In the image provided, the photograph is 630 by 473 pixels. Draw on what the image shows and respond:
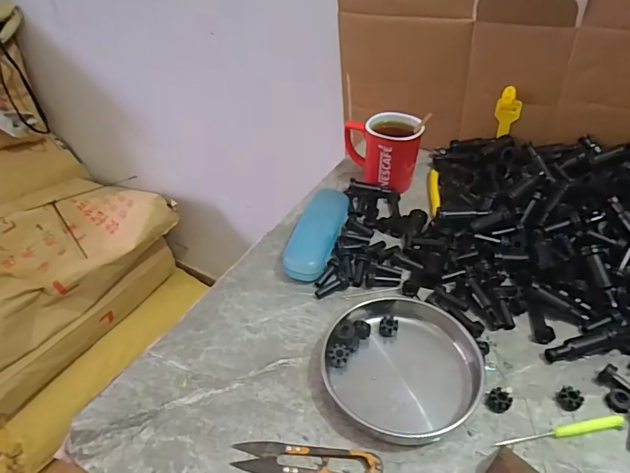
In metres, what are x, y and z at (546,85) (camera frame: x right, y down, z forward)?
(0.303, -0.198, 0.579)

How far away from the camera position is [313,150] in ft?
3.599

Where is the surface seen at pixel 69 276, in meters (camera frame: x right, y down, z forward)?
(-0.578, 0.093, 1.040)

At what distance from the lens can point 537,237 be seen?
0.501m

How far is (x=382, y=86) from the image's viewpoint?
710 mm

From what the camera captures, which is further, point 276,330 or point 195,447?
point 276,330

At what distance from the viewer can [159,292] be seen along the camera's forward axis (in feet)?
4.437

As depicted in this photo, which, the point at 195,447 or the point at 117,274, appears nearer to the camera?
the point at 195,447

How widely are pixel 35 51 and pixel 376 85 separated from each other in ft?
3.735

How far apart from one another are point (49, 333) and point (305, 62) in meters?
0.855

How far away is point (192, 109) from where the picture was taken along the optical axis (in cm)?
105.5

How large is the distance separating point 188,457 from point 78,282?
83.4cm

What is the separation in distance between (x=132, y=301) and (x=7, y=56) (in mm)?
739

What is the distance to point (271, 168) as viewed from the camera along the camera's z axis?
3.577 ft

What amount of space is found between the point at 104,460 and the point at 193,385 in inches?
3.50

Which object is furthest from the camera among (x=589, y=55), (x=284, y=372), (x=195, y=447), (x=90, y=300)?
(x=90, y=300)

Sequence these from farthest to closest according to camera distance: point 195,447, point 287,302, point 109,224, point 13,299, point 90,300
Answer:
point 109,224, point 90,300, point 13,299, point 287,302, point 195,447

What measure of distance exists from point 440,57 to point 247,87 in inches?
20.04

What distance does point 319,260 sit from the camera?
50.1 centimetres

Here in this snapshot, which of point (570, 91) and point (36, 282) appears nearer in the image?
point (570, 91)

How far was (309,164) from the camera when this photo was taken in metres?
1.091

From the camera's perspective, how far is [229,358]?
1.412 feet

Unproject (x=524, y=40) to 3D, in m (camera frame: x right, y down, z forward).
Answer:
(0.268, -0.251, 0.567)
